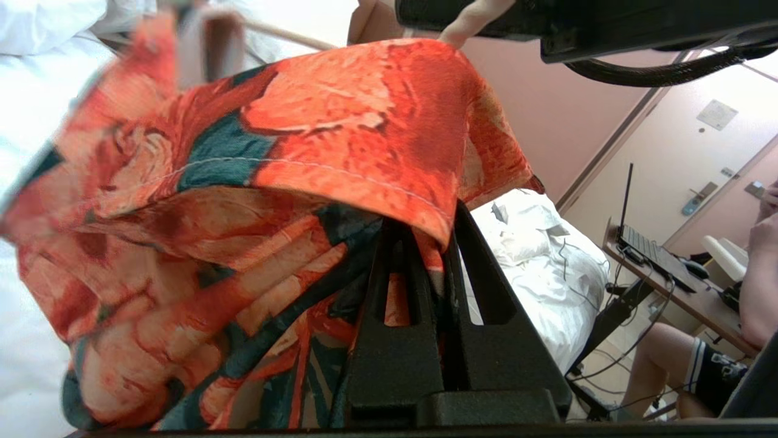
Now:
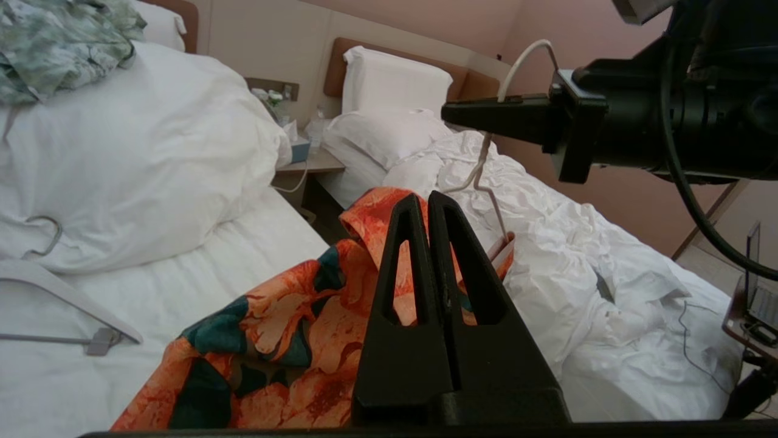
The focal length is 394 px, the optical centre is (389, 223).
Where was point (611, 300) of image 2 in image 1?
[505, 223]
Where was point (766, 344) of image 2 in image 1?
[637, 263]
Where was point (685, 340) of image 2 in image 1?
[565, 268]
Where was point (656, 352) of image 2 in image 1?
[543, 273]
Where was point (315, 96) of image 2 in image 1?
out of view
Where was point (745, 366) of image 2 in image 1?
[606, 296]
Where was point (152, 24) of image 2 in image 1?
out of view
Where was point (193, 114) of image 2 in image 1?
out of view
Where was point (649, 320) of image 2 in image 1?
[538, 245]
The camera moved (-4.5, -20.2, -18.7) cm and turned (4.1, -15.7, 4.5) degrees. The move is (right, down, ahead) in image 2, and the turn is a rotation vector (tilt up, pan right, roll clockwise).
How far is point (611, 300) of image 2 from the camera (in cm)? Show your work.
Same point in image 1: (505, 223)
Lens distortion: small
Corrected for the turn = (505, 223) rotated by (-4.1, 15.7, -4.5) degrees = (637, 238)
Disparity in y = 238 - 300 = -62 px
Pixels from centre = 238 - 223 = 15 px
Depth = (focal length * move down - pixels from centre * move ahead) / disparity = (394 * (-20.2) - 15 * (-18.7)) / (-62) = (-7958.8 - (-280.5)) / (-62) = -7678.3 / (-62) = 123.8 cm
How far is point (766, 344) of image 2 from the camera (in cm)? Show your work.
Same point in image 1: (637, 263)
Lens distortion: small
Corrected for the turn = (637, 263) rotated by (-4.1, 15.7, -4.5) degrees = (833, 276)
Disparity in y = 276 - 344 = -68 px
Pixels from centre = 276 - 223 = 53 px
Depth = (focal length * move down - pixels from centre * move ahead) / disparity = (394 * (-20.2) - 53 * (-18.7)) / (-68) = (-7958.8 - (-991.1)) / (-68) = -6967.7 / (-68) = 102.5 cm
